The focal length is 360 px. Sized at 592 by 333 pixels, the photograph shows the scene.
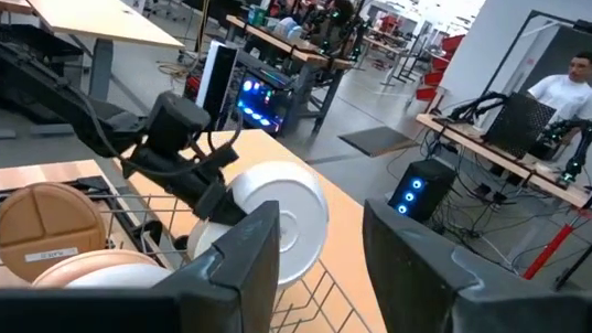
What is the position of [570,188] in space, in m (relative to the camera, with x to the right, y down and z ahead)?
(1.736, 0.135, 2.294)

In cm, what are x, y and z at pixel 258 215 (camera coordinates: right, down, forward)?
(-1.0, 1.3, 9.2)

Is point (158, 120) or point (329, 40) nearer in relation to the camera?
point (158, 120)

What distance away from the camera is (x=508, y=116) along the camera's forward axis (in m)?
2.512

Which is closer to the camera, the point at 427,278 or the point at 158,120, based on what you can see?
the point at 427,278

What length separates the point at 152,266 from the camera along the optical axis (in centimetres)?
49.9

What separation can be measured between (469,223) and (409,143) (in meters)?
1.506

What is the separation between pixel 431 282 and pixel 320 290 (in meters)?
0.866

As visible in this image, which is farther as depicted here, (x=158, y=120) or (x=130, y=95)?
(x=130, y=95)

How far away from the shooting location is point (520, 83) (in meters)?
3.619

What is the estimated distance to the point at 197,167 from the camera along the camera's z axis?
1.733 feet

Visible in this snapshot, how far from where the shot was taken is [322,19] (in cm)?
323.3

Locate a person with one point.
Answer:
(563, 88)

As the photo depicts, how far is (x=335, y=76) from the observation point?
3.381 meters

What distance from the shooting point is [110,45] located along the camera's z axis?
2.086 m

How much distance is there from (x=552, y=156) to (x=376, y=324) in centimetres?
246.7

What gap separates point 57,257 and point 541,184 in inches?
101.61

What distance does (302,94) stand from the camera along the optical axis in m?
3.127
